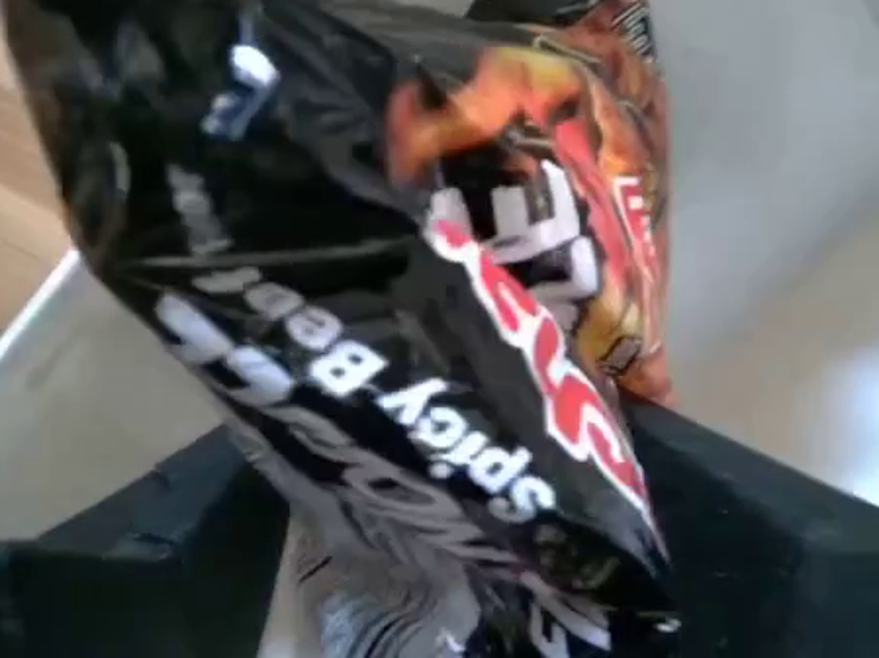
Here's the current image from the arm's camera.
how far forward along the approach axis is the white bin @ column 854, row 208 relative to the finger tips
Measure in centimeters. Number only.
=> 5.3
what sideways move puts the gripper in line with the crinkly black packet @ column 404, row 326? Measure in centimeters. Number only. Positive means right.
=> -1.0
Sideways distance, fingertips to the white bin @ column 854, row 208? Measure in centimeters. Number only. Count right as positive.
=> +9.8
What's the end-effector-frame vertical offset between the gripper's line and the white bin @ column 854, row 208? Measure in centimeters. Number only. Positive means down.
=> -2.5
